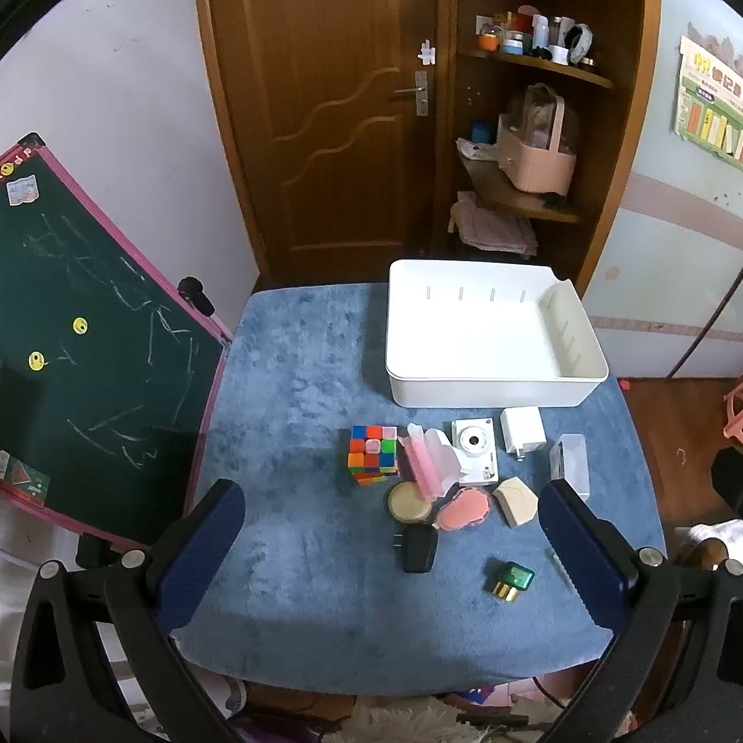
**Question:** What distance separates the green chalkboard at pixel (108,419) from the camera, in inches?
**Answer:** approx. 16.5 in

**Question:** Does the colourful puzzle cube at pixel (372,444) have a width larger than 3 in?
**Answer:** no

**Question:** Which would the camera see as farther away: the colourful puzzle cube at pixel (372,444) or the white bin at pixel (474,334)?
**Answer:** the white bin

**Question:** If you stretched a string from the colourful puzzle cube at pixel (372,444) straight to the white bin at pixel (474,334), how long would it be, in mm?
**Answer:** approx. 269 mm

